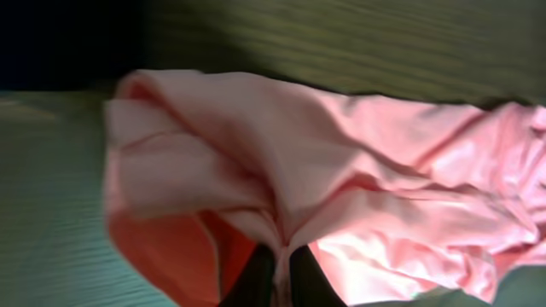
farther from viewpoint point (506, 31) vs point (184, 104): Point (506, 31)
point (451, 292) depth beyond point (7, 140): 134 mm
point-to-point distance point (463, 198)–point (506, 31): 201 mm
point (464, 52) depth estimate: 285 mm
nearer of point (24, 156) and point (463, 198): Point (24, 156)
point (451, 292) / point (464, 52) distance: 251 mm
